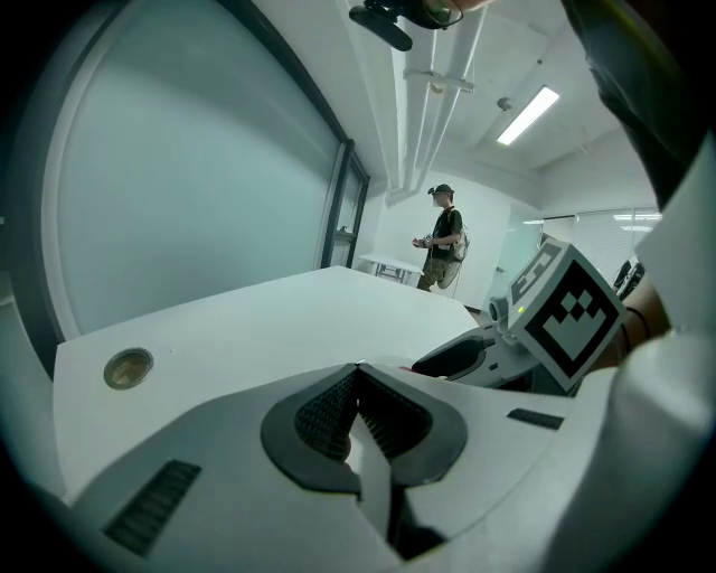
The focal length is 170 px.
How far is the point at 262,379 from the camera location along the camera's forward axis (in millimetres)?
162

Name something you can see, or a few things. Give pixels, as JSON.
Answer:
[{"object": "person", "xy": [444, 236]}]

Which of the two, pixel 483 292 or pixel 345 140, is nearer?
pixel 345 140

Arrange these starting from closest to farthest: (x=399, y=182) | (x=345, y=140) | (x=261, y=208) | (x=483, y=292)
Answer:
(x=261, y=208), (x=345, y=140), (x=399, y=182), (x=483, y=292)

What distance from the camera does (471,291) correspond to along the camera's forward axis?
2.966m

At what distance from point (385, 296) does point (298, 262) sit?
2.980 feet

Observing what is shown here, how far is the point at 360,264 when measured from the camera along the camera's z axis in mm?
2424

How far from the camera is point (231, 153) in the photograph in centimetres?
47.0

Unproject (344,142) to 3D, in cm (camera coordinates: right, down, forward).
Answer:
(-11.0, -123.1, 119.2)

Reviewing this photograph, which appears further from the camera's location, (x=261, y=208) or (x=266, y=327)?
(x=261, y=208)

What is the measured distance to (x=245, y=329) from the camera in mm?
230

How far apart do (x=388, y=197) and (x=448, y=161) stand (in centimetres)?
140.8

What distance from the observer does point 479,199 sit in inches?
100.00

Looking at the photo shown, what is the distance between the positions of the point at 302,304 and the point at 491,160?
4118 millimetres

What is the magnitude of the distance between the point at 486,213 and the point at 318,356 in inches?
145.76

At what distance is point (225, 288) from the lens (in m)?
0.675

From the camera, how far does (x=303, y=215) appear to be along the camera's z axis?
1124 mm

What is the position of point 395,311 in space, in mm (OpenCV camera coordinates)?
(107, 71, 459)
